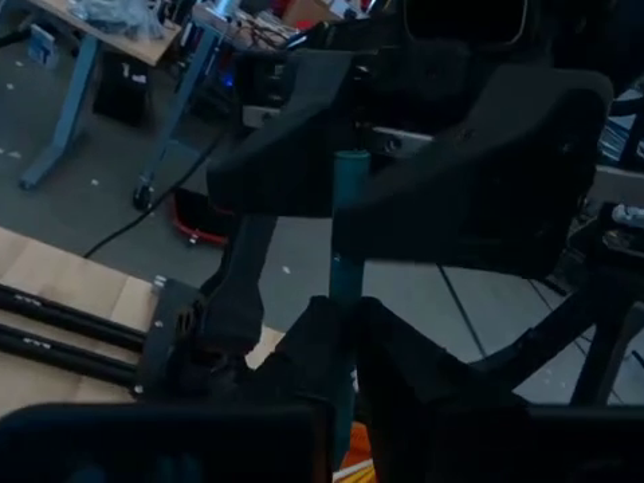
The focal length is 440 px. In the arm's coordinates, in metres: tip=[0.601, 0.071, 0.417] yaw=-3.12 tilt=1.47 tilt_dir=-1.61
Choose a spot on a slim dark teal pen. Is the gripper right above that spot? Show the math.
Slim dark teal pen: pixel (345, 279)
Going straight down, the gripper lands at: (350, 321)
Offset right in the picture ≈ -0.009 m
Offset up in the picture ≈ -0.004 m
Picture right, in the arm's axes = (cos(yaw), sin(yaw)) = (cos(-3.12), sin(-3.12)) = (-1.000, -0.022)
Picture up, in the arm's axes = (-sin(yaw), cos(yaw)) = (0.022, -1.000)
Move = offset right × picture right + offset up × picture up = -0.009 × (-1.000, -0.022) + (-0.004) × (0.022, -1.000) = (0.009, 0.004) m
Target = tip + move = (0.601, 0.071) + (0.009, 0.004) = (0.610, 0.075) m
Distance to move = √(0.009² + 0.004²) = 0.010 m
Lined up (within 0.02 m)? 0.010 < 0.02, so yes
